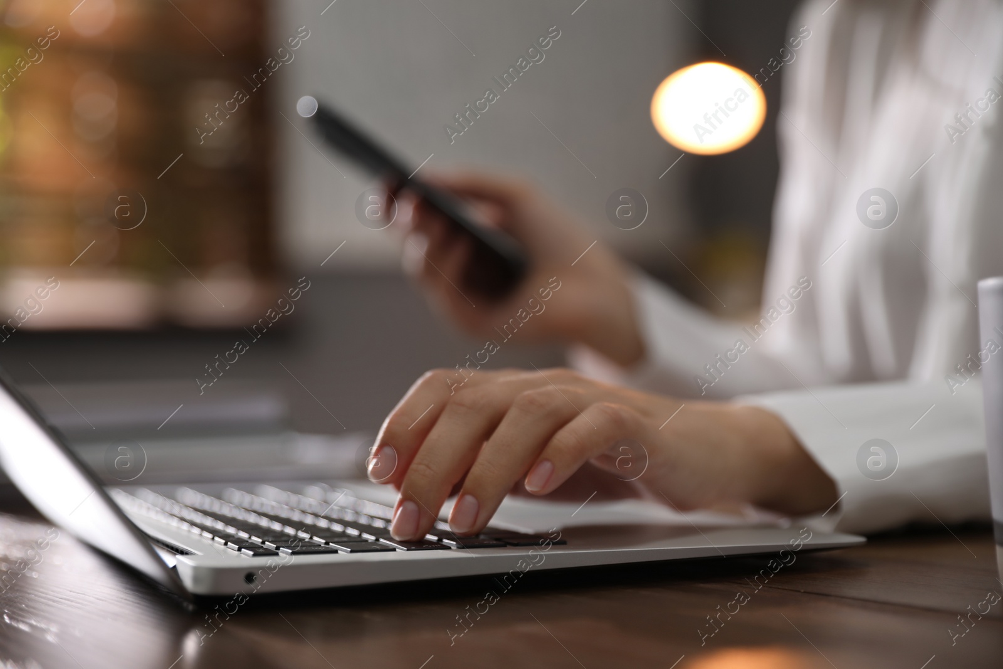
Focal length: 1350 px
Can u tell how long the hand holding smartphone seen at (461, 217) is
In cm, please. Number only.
13.3
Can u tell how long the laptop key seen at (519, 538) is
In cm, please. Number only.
2.5
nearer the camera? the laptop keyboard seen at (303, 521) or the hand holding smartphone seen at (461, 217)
laptop keyboard
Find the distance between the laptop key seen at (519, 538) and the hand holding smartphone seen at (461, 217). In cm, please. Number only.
25.7
